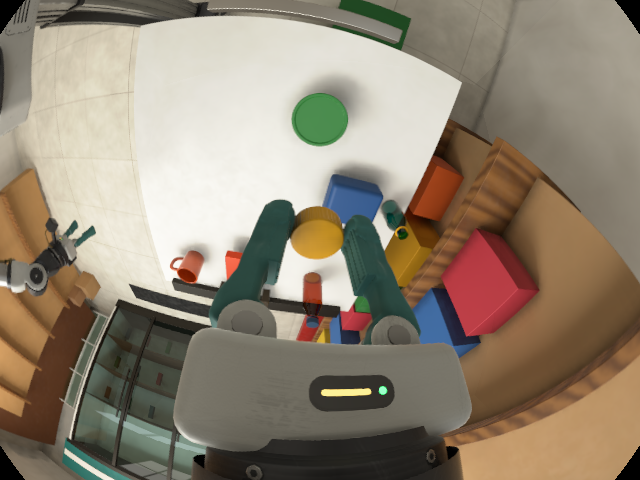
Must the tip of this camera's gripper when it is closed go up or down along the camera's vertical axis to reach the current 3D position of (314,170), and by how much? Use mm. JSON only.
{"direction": "up", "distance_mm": 137}

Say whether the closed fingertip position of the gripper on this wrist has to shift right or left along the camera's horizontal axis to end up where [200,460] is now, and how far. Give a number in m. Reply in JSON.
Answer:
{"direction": "left", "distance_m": 0.032}

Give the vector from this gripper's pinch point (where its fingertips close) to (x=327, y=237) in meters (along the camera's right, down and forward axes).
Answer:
(0.005, 0.007, -0.007)

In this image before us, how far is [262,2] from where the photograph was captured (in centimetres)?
24.7

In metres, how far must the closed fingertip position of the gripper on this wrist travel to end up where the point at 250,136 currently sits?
0.38

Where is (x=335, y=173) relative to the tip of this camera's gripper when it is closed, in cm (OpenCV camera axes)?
(3.4, -13.3, 34.7)

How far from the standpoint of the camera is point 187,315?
2440 millimetres

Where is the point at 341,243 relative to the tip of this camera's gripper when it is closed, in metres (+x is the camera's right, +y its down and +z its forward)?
(0.012, 0.010, -0.004)

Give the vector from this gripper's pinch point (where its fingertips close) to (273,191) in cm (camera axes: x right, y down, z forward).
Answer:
(-10.2, -10.0, 37.0)

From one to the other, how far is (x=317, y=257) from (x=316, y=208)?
2.7cm

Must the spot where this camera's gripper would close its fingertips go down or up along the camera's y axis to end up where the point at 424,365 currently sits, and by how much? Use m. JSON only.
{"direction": "down", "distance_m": 0.040}

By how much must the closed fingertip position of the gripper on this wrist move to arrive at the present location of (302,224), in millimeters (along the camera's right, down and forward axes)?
(-7, 0, -13)

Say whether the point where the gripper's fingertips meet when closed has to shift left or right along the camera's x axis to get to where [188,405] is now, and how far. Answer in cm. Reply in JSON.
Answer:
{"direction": "left", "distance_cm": 2.3}

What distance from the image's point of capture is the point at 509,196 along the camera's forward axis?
42.0cm

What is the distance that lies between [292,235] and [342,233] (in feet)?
0.08

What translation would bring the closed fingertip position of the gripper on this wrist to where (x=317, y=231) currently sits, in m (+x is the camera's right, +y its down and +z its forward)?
(0.000, 0.004, -0.010)

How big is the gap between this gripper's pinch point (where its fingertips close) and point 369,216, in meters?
0.36

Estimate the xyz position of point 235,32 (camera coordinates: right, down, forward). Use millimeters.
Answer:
(-152, -373, 271)

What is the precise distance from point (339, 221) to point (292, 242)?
26 mm

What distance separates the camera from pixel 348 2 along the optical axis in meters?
0.61
